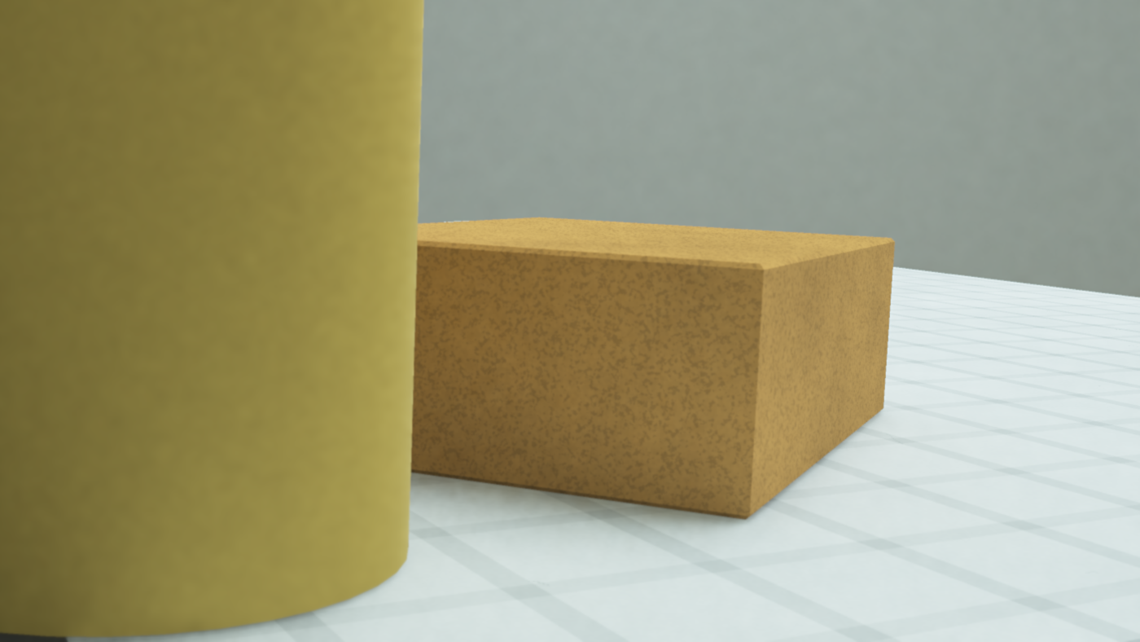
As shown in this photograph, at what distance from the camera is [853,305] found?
268mm

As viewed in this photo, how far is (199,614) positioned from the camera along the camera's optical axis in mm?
150

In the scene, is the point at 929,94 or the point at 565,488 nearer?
the point at 565,488

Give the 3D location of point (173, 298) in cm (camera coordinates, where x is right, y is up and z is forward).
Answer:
(-4.1, 0.2, 14.5)

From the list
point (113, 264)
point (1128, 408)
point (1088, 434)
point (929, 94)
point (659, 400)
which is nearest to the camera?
point (113, 264)

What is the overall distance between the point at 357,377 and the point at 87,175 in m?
0.04

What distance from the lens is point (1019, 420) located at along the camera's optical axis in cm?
30.4

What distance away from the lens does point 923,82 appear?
3.39m

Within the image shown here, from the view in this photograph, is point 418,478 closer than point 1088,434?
Yes

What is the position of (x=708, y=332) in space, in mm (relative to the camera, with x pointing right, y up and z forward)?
(21, -2, 208)

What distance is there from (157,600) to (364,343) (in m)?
0.04

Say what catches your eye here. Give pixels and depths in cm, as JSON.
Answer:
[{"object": "box", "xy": [644, 357], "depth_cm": 21.2}]

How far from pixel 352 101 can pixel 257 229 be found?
0.74 inches

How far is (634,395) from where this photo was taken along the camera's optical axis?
0.21 meters

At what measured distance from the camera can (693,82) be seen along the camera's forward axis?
338.6cm

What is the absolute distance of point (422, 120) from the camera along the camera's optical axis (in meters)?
3.40

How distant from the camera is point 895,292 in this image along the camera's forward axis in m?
0.62

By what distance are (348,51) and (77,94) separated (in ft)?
0.10
